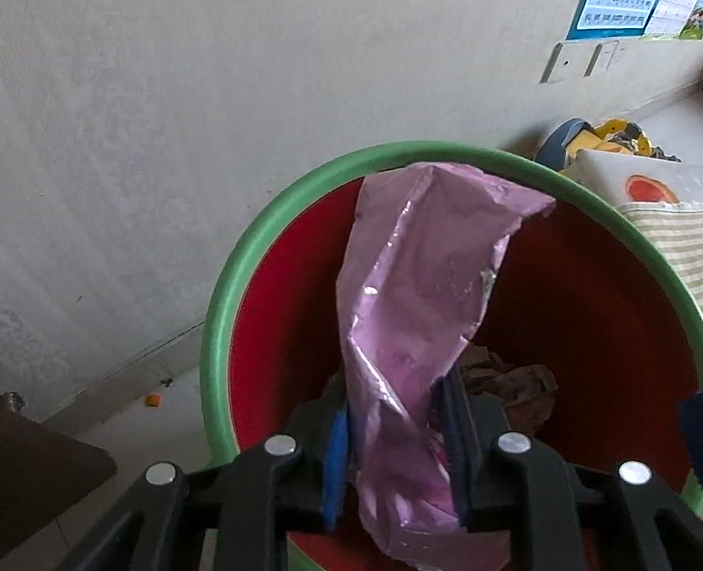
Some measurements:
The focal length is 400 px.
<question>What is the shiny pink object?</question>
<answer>A plastic wrapper</answer>
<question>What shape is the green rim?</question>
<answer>Round</answer>
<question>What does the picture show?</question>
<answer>A black gripper holds a crumpled pink wrapper over a red bin with a green rim, next to a pale wall.</answer>
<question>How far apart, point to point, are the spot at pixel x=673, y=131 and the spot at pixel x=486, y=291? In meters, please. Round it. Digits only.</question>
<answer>1.71</answer>
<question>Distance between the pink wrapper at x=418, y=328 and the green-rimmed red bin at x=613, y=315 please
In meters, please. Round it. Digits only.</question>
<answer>0.17</answer>
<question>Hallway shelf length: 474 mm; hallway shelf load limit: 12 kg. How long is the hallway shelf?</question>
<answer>474 mm</answer>
